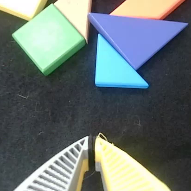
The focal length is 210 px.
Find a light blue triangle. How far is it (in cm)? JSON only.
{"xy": [116, 69], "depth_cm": 14.0}
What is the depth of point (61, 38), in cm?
14.5
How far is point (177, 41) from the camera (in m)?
0.14
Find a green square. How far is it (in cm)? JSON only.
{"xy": [49, 37], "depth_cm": 14.5}
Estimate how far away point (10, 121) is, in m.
0.14
